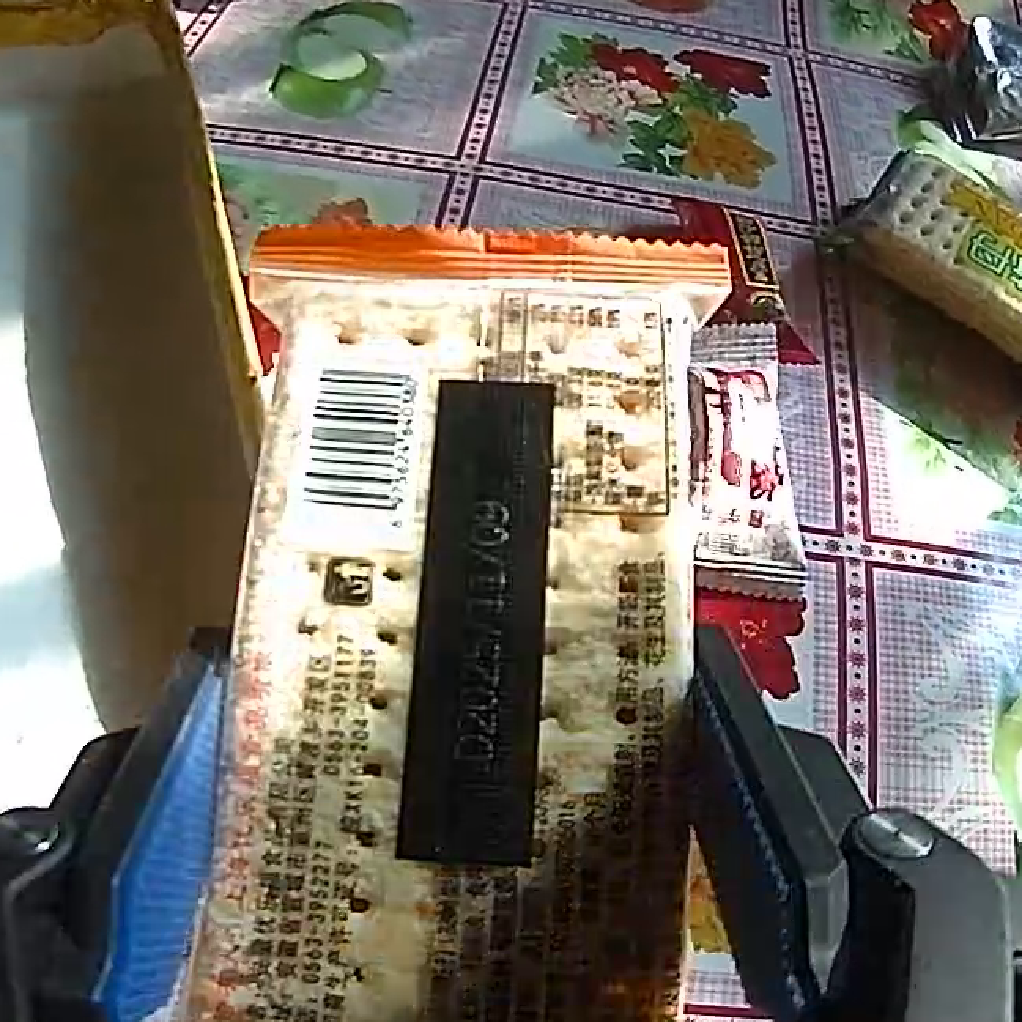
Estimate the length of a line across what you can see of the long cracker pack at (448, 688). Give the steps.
Real size ~ 5.2 cm
Edges: (231, 678), (686, 699)
Size in the image = sqrt((686 - 231)**2 + (699 - 678)**2) = 455 px
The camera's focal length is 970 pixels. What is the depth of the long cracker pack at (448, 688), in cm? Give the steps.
Depth = focal length * real size / size in the image = 970 * 5.2 / 455 = 11.1 cm
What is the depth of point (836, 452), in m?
0.25
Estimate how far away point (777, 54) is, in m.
0.38
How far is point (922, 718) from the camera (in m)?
0.20
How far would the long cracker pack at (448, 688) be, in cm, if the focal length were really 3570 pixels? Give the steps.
Depth = focal length * real size / size in the image = 3570 * 5.2 / 455 = 40.8 cm
